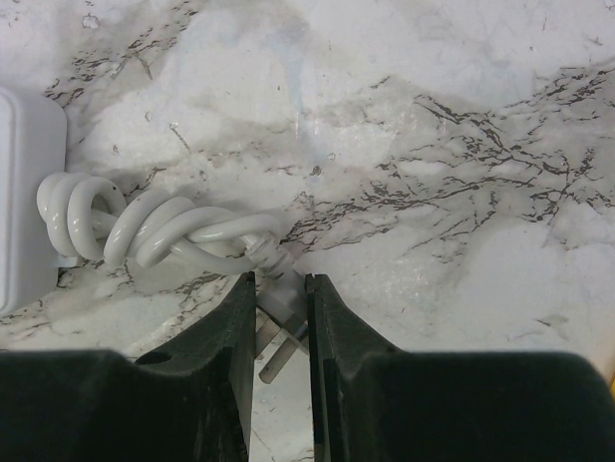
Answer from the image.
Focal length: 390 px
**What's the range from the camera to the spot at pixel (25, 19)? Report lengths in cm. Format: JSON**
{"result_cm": 14.6}

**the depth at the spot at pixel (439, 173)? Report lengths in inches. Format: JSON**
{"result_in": 6.3}

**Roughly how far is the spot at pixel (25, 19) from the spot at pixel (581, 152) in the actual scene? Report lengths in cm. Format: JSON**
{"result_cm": 22.6}

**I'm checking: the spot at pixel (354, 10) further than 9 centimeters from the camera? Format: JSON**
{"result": true}

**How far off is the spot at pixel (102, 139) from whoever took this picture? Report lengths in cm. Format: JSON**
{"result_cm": 15.4}

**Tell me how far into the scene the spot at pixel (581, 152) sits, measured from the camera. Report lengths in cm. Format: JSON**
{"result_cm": 16.2}

